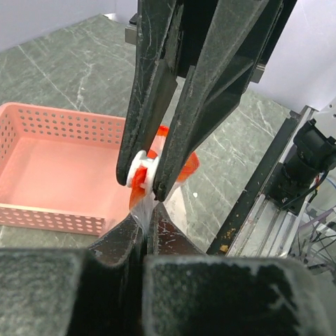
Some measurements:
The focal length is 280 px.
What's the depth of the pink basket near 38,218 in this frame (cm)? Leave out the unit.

39.4

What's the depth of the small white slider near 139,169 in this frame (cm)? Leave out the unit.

9.8

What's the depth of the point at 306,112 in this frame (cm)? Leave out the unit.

77.4

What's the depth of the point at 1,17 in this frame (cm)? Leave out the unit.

66.3

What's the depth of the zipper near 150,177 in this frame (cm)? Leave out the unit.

10.2

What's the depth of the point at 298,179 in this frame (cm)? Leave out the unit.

56.8

